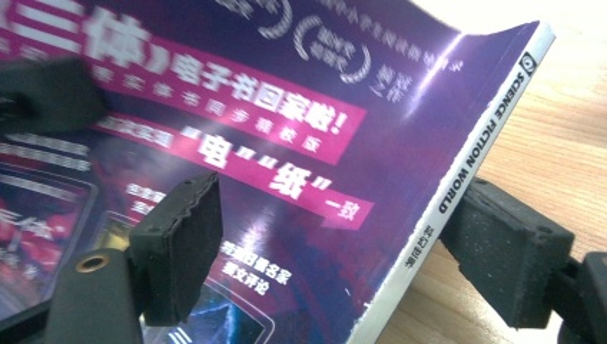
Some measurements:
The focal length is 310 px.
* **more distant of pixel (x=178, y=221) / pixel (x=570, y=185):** Pixel (x=570, y=185)
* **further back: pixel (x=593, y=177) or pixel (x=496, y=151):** Pixel (x=496, y=151)
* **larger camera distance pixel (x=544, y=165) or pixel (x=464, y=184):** Pixel (x=544, y=165)
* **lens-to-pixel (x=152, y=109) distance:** 125 mm
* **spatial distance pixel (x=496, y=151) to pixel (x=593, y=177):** 37 mm
